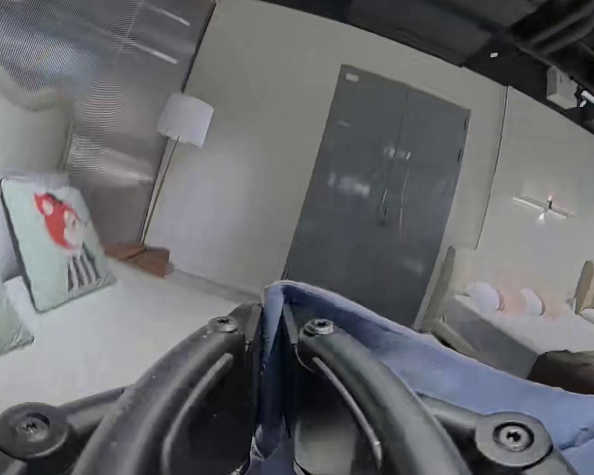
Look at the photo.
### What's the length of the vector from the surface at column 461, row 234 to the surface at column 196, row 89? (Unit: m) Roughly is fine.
2.99 meters

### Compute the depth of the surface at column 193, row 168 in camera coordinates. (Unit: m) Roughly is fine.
2.76 meters

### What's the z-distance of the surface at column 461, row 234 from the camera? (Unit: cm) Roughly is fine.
305 centimeters

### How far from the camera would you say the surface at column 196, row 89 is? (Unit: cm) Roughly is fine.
265 centimeters

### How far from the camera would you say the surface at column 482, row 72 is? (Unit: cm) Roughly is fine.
282 centimeters

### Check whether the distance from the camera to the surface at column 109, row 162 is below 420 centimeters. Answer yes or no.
Yes

